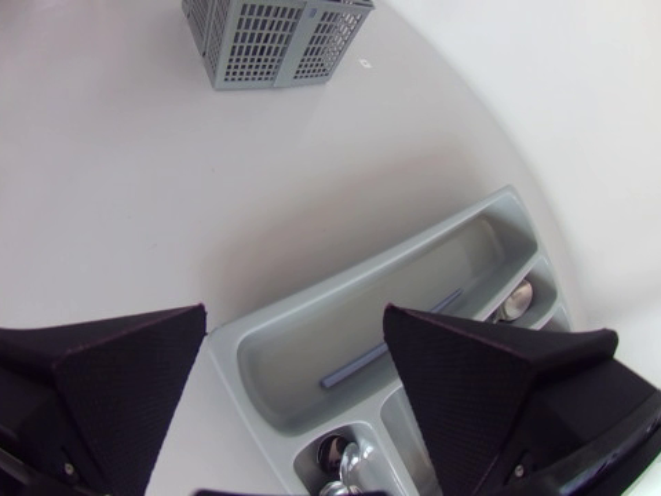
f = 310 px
What's nearer the camera in this picture, the spot at (190, 153) or the spot at (551, 256)?

spot at (190, 153)

How far from the camera would you say the spot at (424, 449) is? Use millimeters.

216

Measure the spot at (551, 256) to the spot at (424, 449), straight line. Use millimeters.

399

